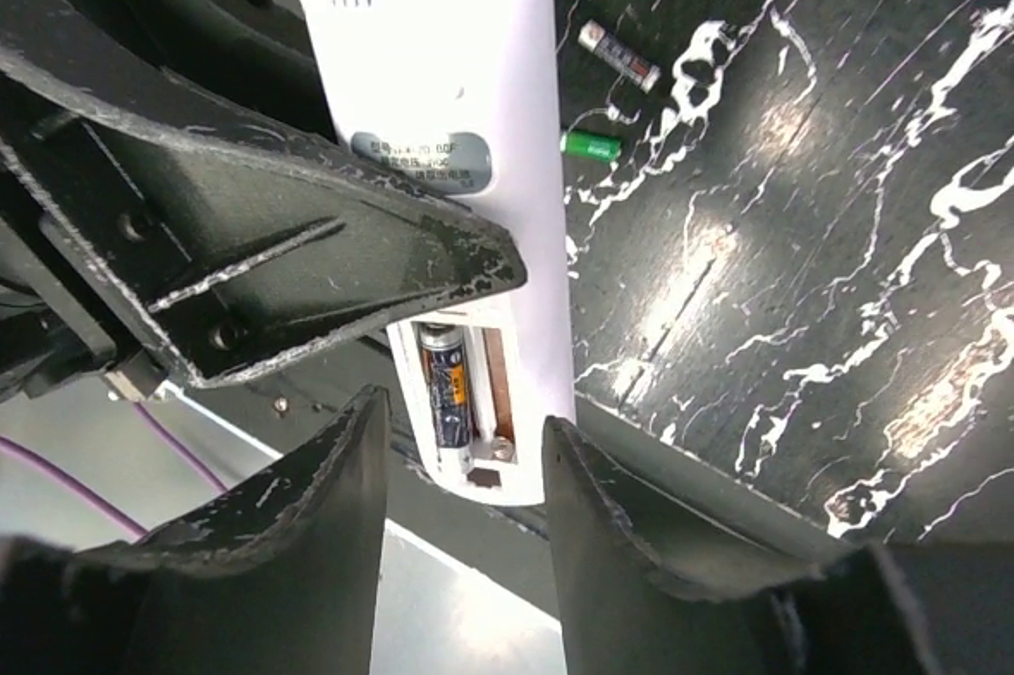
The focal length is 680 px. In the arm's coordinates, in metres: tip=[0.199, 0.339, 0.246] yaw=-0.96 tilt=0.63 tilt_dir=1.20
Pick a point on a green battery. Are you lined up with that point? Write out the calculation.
Green battery: pixel (576, 143)
Where the gripper would land if lowered vertically: (492, 402)
Offset right in the image: about -0.030 m (measured parallel to the ground, though from here the point appears right of the landing spot)
Offset up in the image: about 0.050 m
Image right, in the arm's axes = (cos(yaw), sin(yaw)) = (cos(-0.96), sin(-0.96)) = (0.574, -0.819)
Image up, in the arm's axes = (-sin(yaw), cos(yaw)) = (0.819, 0.574)
Move = offset right * image right + offset up * image up = -0.030 * (0.574, -0.819) + 0.050 * (0.819, 0.574) = (0.024, 0.053) m
Goal = tip + move = (0.199, 0.339) + (0.024, 0.053) = (0.223, 0.392) m
Distance to move = sqrt(0.024^2 + 0.053^2) = 0.058 m
Lined up (within 0.02 m)? 0.058 >= 0.02, so no
